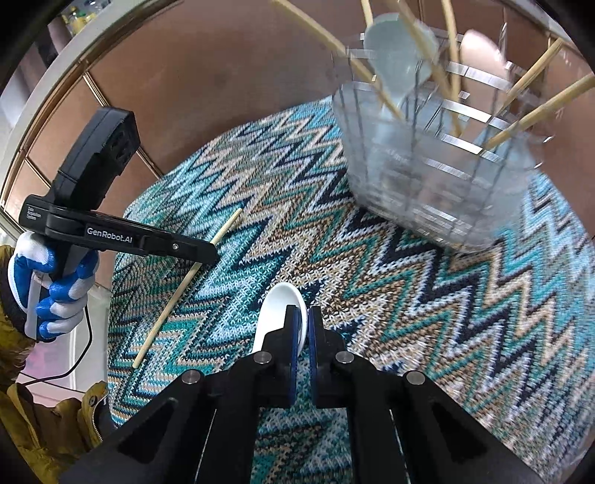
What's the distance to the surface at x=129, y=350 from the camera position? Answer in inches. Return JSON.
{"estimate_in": 7}

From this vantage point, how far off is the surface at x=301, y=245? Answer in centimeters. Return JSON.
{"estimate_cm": 19}

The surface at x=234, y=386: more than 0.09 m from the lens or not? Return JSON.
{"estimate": false}

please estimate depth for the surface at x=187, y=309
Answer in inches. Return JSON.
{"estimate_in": 7}

